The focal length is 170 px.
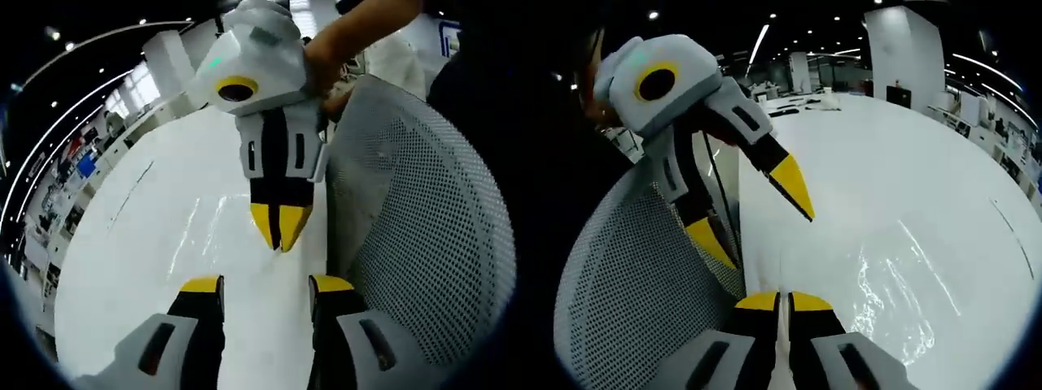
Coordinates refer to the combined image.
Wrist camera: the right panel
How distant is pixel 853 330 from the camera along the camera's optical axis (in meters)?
0.126

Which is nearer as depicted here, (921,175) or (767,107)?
(921,175)

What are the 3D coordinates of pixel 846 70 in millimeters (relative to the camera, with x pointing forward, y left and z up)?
(3655, -1956, 4178)

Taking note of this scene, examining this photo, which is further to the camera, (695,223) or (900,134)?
(900,134)

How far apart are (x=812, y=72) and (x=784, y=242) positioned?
6145 millimetres

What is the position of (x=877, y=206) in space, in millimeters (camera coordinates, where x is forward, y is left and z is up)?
(240, -148, 2)

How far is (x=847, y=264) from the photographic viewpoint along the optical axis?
0.183 metres

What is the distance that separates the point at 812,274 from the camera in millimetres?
182

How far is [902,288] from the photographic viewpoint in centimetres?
14.4

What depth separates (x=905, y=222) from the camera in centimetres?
20.8

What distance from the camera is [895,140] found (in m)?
0.416

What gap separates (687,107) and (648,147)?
46mm

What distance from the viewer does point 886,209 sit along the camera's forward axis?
233 mm

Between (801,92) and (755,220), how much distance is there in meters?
6.093

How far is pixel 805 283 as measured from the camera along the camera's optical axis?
0.174 m

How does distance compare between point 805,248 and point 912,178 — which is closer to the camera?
point 805,248

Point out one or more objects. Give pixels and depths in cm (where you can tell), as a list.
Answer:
- clear resealable bag (892,284)
- white table (887,155): 35.6 cm

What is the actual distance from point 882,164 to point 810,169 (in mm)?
164
